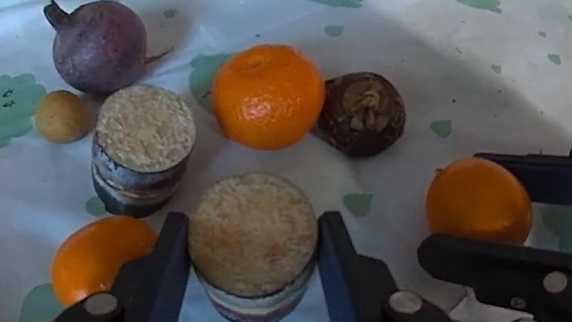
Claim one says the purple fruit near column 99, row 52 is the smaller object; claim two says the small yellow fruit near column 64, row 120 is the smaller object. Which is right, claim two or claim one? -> claim two
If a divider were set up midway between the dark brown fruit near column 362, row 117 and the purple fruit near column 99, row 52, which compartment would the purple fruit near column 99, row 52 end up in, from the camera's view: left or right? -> left
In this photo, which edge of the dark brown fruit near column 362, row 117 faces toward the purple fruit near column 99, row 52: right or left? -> left
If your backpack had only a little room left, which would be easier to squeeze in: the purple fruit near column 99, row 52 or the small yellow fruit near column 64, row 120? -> the small yellow fruit
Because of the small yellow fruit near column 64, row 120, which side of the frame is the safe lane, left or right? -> right
